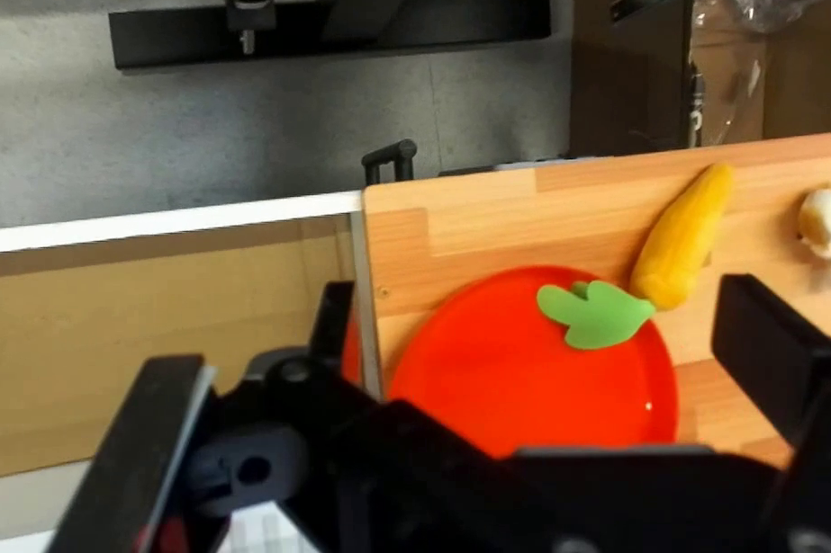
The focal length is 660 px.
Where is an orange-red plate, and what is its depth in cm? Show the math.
Pixel: (520, 392)
Edge pixels: (396, 371), (665, 349)
Span in the image = sqrt((665 - 396)^2 + (371 - 349)^2) = 270 px
True span ≈ 17.0 cm
Distance = focal length * true span / span in the image = 660 * 17.0 / 270 = 41.6 cm
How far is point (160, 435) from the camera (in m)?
0.091
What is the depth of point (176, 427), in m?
0.093
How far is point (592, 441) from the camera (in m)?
0.415
